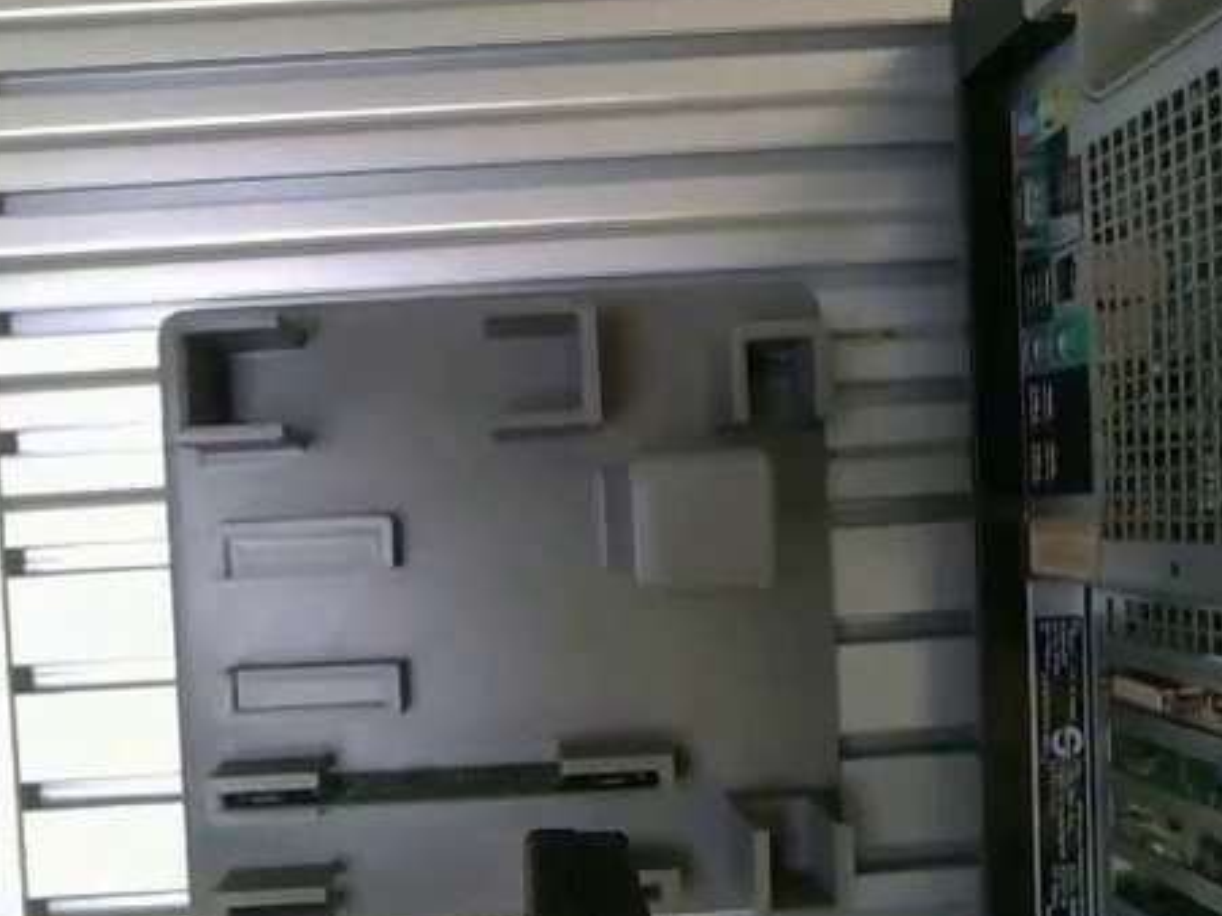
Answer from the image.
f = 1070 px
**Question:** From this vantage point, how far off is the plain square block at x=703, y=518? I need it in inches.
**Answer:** 8 in

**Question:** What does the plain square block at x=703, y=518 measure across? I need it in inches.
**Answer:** 1 in

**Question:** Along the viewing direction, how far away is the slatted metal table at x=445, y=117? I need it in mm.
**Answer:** 357 mm

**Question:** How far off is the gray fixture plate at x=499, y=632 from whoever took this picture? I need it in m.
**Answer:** 0.35 m

